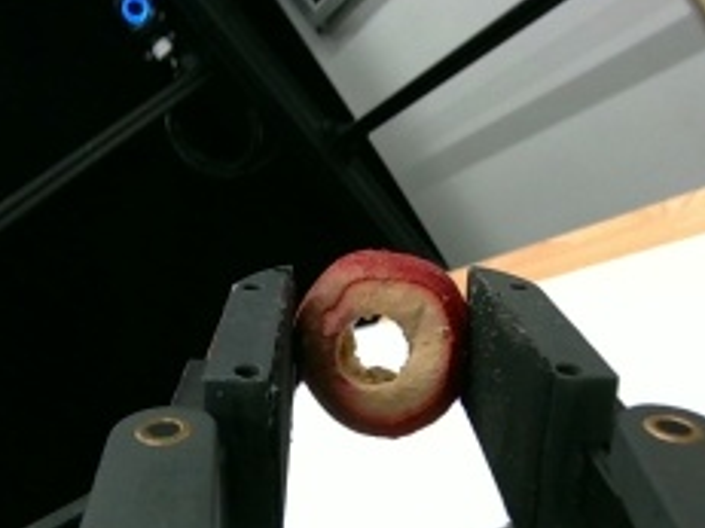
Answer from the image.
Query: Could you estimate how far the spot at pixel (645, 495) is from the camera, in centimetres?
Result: 6.0 centimetres
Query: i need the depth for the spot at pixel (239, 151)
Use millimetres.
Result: 1618 millimetres
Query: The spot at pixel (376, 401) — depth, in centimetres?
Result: 9.4 centimetres
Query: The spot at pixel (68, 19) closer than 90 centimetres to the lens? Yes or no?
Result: No
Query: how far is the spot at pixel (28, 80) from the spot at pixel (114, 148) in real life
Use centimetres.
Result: 21.2 centimetres
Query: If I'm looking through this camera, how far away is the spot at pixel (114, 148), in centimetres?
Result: 141.6 centimetres
